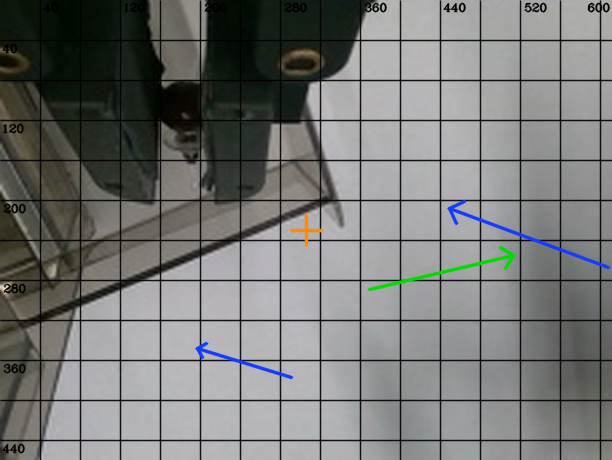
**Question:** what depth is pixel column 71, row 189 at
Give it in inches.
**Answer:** About 6.7 in.

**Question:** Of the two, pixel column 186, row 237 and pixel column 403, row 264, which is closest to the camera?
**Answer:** Pixel column 186, row 237.

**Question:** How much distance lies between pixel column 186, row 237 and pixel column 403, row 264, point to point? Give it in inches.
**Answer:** About 4.2 in.

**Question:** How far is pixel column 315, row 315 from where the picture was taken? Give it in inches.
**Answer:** About 8.6 in.

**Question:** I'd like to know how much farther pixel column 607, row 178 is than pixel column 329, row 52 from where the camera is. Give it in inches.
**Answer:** About 6.1 in.

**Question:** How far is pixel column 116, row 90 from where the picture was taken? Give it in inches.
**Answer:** About 2.7 in.

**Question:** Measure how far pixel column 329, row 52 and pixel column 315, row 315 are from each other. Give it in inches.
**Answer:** About 6.3 in.

